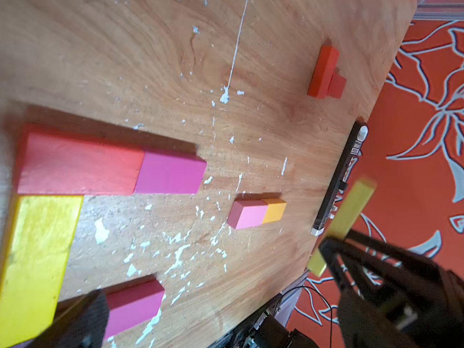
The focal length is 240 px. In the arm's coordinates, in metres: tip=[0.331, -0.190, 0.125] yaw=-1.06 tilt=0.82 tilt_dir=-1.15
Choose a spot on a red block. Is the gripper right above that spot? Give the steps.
Red block: at (66, 163)
Going straight down, the gripper lands at: (116, 200)
Gap right in the image ≈ -0.019 m
Gap up in the image ≈ 0.032 m
Image right, in the arm's axes = (cos(yaw), sin(yaw)) = (cos(-1.06), sin(-1.06)) = (0.489, -0.872)
Image up, in the arm's axes = (-sin(yaw), cos(yaw)) = (0.872, 0.489)
Move = gap right × image right + gap up × image up = -0.019 × (0.489, -0.872) + 0.032 × (0.872, 0.489) = (0.019, 0.032) m
Goal = tip + move = (0.331, -0.190) + (0.019, 0.032) = (0.350, -0.158) m
Length of the move = √(0.019² + 0.032²) = 0.037 m
Lined up (within 0.02 m)? 0.037 ≥ 0.02, so no
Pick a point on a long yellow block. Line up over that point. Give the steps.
Long yellow block: at (43, 217)
Going straight down, the gripper lands at: (116, 200)
Gap right in the image ≈ -0.037 m
Gap up in the image ≈ 0.009 m (measured in the arm's xy plane; from this camera angle, the point appears below the landing spot)
Image right, in the arm's axes = (cos(yaw), sin(yaw)) = (cos(-1.06), sin(-1.06)) = (0.489, -0.872)
Image up, in the arm's axes = (-sin(yaw), cos(yaw)) = (0.872, 0.489)
Move = gap right × image right + gap up × image up = -0.037 × (0.489, -0.872) + 0.009 × (0.872, 0.489) = (-0.010, 0.037) m
Goal = tip + move = (0.331, -0.190) + (-0.010, 0.037) = (0.321, -0.153) m
Length of the move = √((-0.010)² + 0.037²) = 0.038 m
Lined up already (within 0.02 m)? 0.038 ≥ 0.02, so no
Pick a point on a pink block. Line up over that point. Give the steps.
Pink block: at (249, 211)
Going straight down, the gripper lands at: (116, 200)
Gap right in the image ≈ 0.141 m
Gap up in the image ≈ -0.094 m
Image right, in the arm's axes = (cos(yaw), sin(yaw)) = (cos(-1.06), sin(-1.06)) = (0.489, -0.872)
Image up, in the arm's axes = (-sin(yaw), cos(yaw)) = (0.872, 0.489)
Move = gap right × image right + gap up × image up = 0.141 × (0.489, -0.872) + (-0.094) × (0.872, 0.489) = (-0.013, -0.169) m
Goal = tip + move = (0.331, -0.190) + (-0.013, -0.169) = (0.318, -0.359) m
Length of the move = √((-0.013)² + (-0.169)²) = 0.169 m
Lined up already (within 0.02 m)? 0.169 ≥ 0.02, so no
